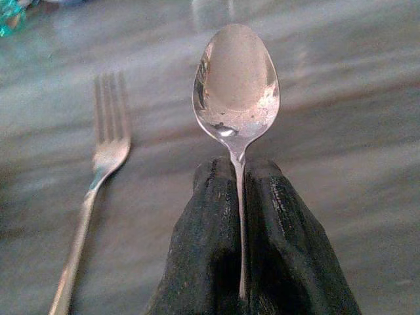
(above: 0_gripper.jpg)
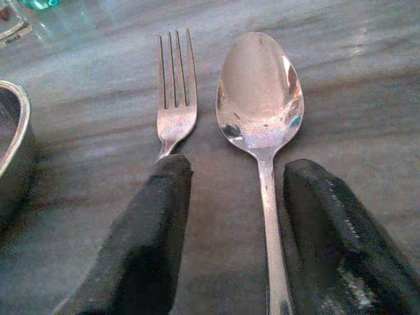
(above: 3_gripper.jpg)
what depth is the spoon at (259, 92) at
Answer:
13.3 cm.
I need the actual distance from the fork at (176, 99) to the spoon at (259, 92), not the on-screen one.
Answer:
4.8 cm.
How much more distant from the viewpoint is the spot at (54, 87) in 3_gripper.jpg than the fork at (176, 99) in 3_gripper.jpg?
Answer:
5.4 cm.
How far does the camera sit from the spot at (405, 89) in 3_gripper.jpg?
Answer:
11.9 cm.
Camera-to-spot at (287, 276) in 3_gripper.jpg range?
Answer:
8.5 cm.
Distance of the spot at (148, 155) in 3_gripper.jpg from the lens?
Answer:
13.3 cm.
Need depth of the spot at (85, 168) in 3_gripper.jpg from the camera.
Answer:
13.8 cm.
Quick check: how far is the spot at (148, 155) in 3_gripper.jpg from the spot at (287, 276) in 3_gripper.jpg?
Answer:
8.4 cm.
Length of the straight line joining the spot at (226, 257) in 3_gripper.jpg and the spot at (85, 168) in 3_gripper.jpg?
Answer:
8.9 cm.
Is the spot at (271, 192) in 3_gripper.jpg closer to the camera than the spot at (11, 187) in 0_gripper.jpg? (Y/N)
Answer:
Y.
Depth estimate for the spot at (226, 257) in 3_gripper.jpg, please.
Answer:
9.3 cm.
